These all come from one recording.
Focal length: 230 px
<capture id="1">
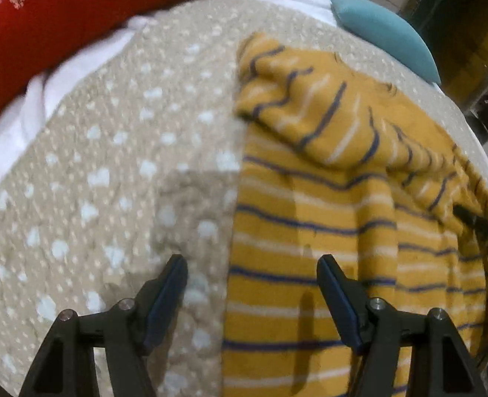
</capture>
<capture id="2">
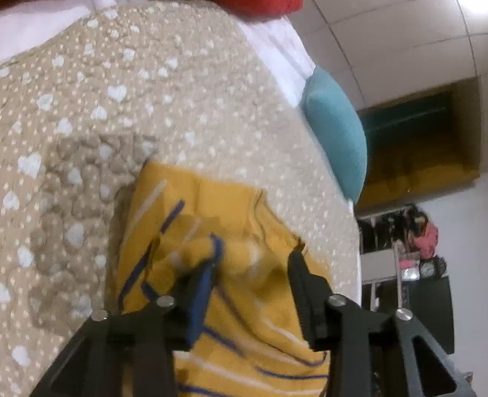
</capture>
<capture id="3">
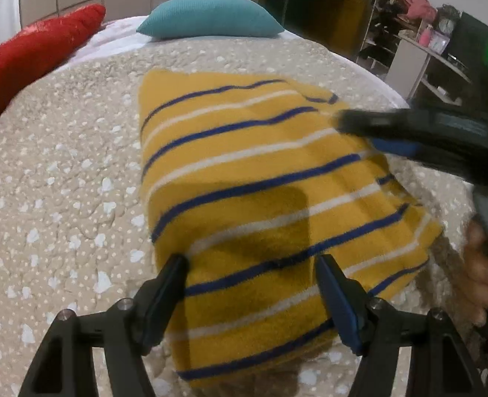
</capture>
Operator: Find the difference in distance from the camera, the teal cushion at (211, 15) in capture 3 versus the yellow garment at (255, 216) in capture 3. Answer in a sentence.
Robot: The extra depth of the teal cushion at (211, 15) in capture 3 over the yellow garment at (255, 216) in capture 3 is 353 millimeters.
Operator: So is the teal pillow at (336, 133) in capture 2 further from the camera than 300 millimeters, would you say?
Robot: Yes.
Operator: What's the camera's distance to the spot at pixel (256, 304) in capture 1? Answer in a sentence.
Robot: The distance between the camera and the spot at pixel (256, 304) in capture 1 comes out to 115 millimeters.
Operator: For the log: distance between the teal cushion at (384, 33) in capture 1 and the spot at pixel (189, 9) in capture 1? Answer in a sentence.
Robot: The direct distance between the teal cushion at (384, 33) in capture 1 and the spot at pixel (189, 9) in capture 1 works out to 559 millimeters.
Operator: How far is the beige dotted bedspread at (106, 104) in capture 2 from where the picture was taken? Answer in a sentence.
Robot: The depth at the beige dotted bedspread at (106, 104) in capture 2 is 144 millimeters.
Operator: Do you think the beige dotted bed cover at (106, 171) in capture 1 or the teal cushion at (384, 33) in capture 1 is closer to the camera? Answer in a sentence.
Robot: Weighing the beige dotted bed cover at (106, 171) in capture 1 against the teal cushion at (384, 33) in capture 1 for camera distance, the nearer is the beige dotted bed cover.
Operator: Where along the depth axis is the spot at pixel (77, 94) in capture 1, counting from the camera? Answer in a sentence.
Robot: Seen from the camera, the spot at pixel (77, 94) in capture 1 lies at a depth of 156 millimeters.
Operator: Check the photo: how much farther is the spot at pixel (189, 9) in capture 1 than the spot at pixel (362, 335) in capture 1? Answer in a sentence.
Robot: Along the optical axis, the spot at pixel (189, 9) in capture 1 is offset behind the spot at pixel (362, 335) in capture 1 by 213 millimeters.
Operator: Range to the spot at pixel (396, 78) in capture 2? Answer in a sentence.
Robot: The spot at pixel (396, 78) in capture 2 has a depth from the camera of 1453 millimeters.
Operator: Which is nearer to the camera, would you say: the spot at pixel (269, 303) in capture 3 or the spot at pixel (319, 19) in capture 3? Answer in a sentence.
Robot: Checking the spot at pixel (269, 303) in capture 3 against the spot at pixel (319, 19) in capture 3, the one with less depth is the spot at pixel (269, 303) in capture 3.
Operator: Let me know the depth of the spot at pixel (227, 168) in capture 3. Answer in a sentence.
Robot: The image puts the spot at pixel (227, 168) in capture 3 at a depth of 131 millimeters.
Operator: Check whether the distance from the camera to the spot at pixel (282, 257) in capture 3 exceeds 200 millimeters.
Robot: No.
